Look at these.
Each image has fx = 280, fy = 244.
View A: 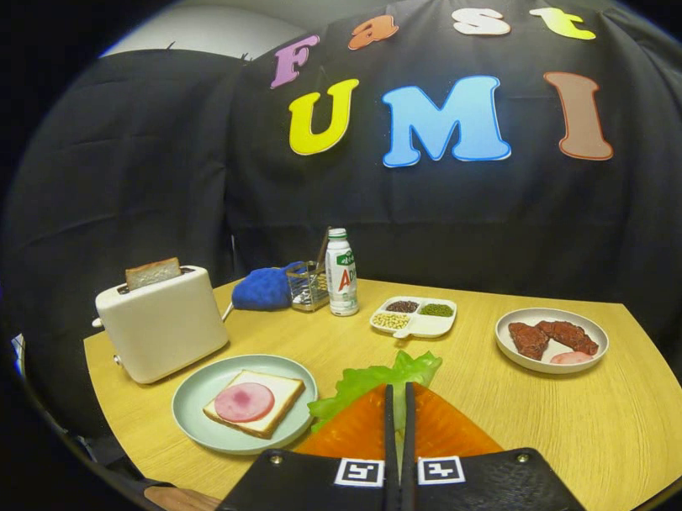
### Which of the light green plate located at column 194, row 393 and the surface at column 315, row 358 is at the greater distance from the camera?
It's the surface at column 315, row 358.

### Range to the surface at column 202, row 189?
The depth is 44.2 in.

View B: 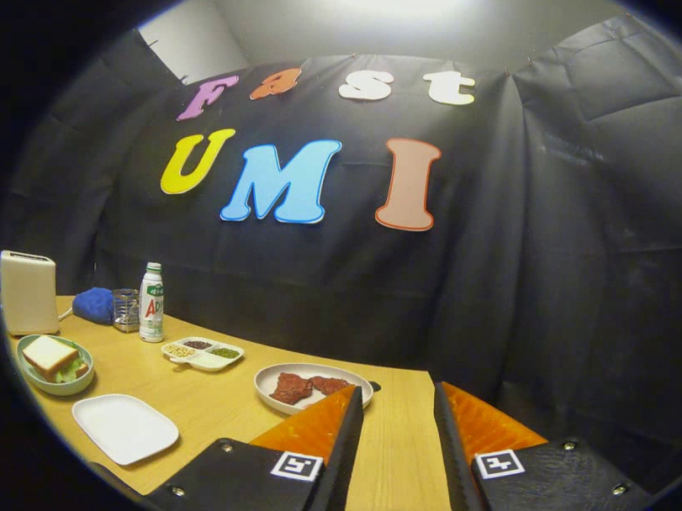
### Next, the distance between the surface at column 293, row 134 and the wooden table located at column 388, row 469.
Roughly 37.5 in in a straight line.

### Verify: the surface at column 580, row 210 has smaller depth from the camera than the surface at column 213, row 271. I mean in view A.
yes

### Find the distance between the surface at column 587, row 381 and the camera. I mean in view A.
I'd estimate 8.8 in.

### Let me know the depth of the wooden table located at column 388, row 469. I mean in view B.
Depth: 8.5 in.

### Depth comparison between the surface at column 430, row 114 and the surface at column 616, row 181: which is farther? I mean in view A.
It would be the surface at column 430, row 114.

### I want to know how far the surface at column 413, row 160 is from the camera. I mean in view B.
Looks like 27.9 in.

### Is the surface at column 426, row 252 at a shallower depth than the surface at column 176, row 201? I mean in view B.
yes

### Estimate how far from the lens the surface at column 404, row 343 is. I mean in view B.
About 26.1 in.

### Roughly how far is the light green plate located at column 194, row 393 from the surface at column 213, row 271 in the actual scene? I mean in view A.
39.8 in

